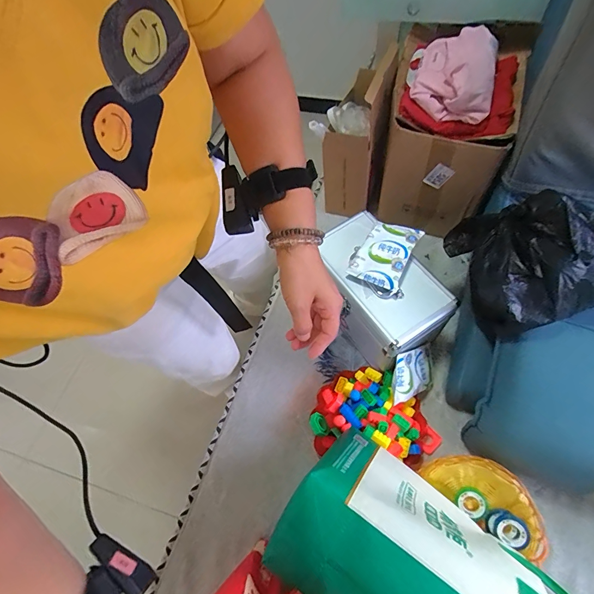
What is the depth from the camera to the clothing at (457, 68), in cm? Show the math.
Edge pixels: (468, 26), (469, 124)
Actual size across the line of sight ≈ 19.7 cm
Size in the image = √((469 - 468)² + (124 - 26)²) = 98 px
Focal length ≈ 370 px
Depth = focal length × actual size / size in the image = 370 × 19.7 / 98 = 74.4 cm
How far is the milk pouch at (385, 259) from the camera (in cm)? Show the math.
Edge pixels: (408, 227), (379, 294)
Actual size across the line of sight ≈ 13.7 cm
Size in the image = √((408 - 379)² + (294 - 227)²) = 73 px
Depth = focal length × actual size / size in the image = 370 × 13.7 / 73 = 69.4 cm
